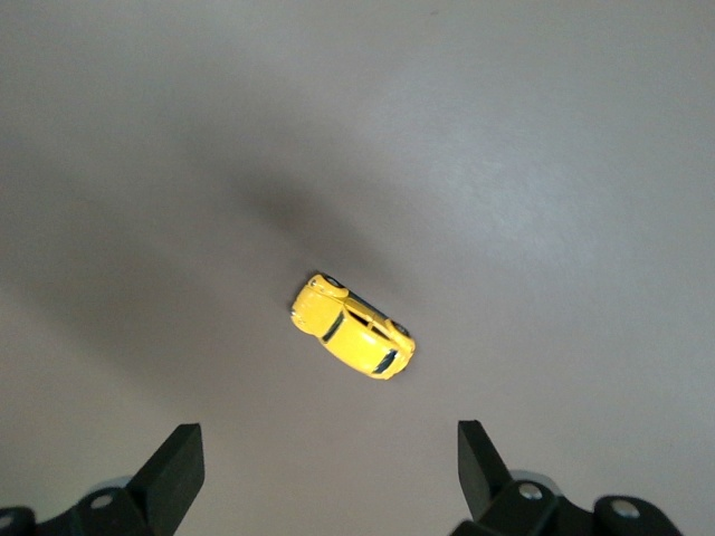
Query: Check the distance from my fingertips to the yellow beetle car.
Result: 6.5 inches
